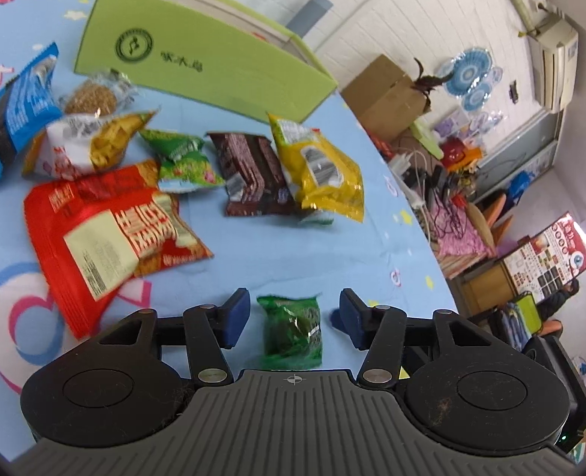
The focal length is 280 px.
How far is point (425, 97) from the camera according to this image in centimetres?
82.7

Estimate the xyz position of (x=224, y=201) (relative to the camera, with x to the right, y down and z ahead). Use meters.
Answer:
(-0.054, -0.029, 0.217)

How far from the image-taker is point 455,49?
827 mm

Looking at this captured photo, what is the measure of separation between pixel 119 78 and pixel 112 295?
0.173 metres

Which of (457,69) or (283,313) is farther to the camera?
(457,69)

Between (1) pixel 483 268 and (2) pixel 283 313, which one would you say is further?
(1) pixel 483 268

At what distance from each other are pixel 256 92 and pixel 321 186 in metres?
0.150

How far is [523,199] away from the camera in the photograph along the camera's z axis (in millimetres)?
2560

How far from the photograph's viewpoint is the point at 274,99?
29.2cm

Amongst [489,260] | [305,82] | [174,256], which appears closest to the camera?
[174,256]

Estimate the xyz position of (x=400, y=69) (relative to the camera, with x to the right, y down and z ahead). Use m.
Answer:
(0.360, -0.565, 0.771)

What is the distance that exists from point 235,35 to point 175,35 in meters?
0.055

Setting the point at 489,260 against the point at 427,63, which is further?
the point at 489,260

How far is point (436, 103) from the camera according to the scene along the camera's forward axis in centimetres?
112.1

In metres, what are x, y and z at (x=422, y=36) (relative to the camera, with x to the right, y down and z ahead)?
(0.480, -0.744, 0.757)

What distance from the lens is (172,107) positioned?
23.0cm

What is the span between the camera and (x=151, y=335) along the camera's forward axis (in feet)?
0.254

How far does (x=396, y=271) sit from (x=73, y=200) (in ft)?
1.167

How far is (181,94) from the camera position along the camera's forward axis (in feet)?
0.791

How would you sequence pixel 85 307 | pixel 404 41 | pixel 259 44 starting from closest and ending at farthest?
pixel 85 307 < pixel 259 44 < pixel 404 41

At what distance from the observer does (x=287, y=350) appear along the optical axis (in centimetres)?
14.6

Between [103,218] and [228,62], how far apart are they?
0.198 meters

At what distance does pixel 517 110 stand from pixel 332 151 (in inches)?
79.34
